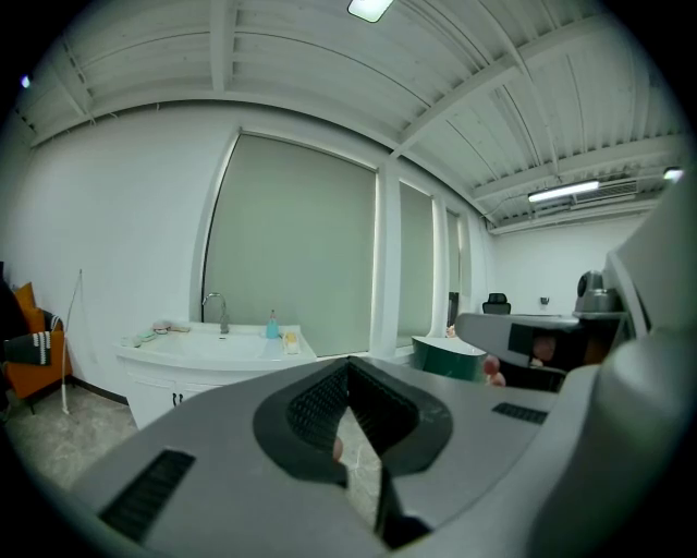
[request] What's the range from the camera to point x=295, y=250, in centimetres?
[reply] 131.7 centimetres
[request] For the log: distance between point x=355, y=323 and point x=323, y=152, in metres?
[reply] 1.754 metres
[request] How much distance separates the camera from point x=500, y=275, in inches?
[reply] 111.8 inches
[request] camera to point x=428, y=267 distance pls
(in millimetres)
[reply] 2003 millimetres
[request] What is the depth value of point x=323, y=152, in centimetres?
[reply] 142.2 centimetres
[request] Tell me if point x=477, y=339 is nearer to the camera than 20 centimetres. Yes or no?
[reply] yes
